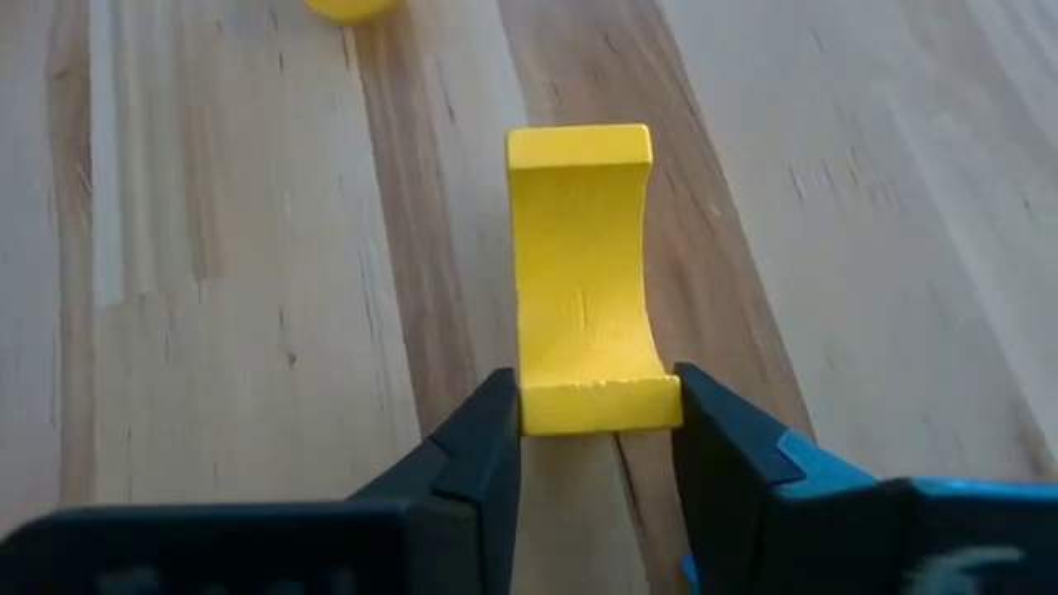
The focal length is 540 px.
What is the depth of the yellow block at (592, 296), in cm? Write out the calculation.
Actual span ≈ 6.1 cm
Endpoints: (580, 126), (602, 432)
Apparent span = sqrt((602 - 580)^2 + (432 - 126)^2) = 307 px
Distance from the camera = focal length * actual span / apparent span = 540 * 6.1 / 307 = 10.7 cm
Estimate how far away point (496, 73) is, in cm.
15.1
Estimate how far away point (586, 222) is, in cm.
11.3
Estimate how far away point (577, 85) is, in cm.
14.7
